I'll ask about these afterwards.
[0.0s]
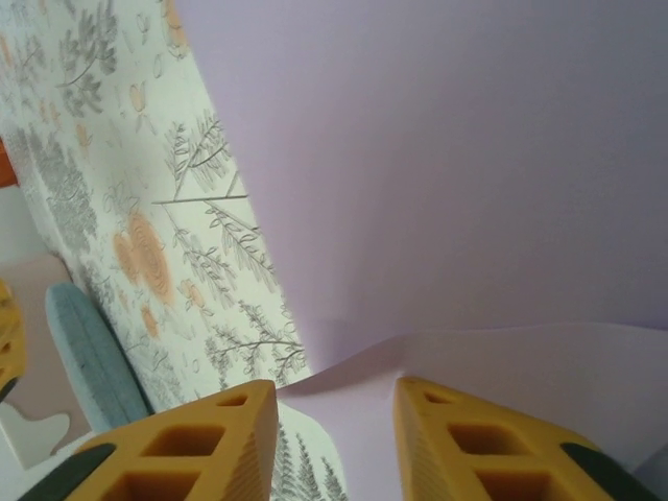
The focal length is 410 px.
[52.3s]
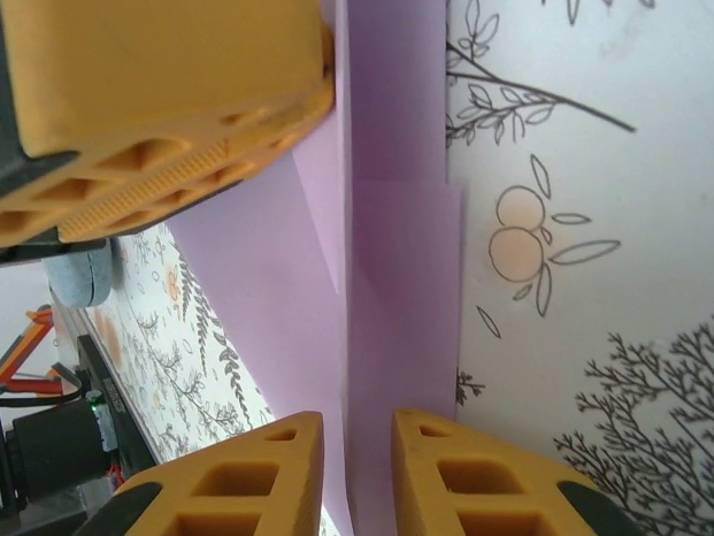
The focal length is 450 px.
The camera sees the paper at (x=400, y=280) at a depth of 3.7 inches.
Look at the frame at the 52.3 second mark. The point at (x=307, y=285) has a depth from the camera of 4.9 inches.
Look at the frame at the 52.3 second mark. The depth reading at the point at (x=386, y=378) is 3.9 inches.
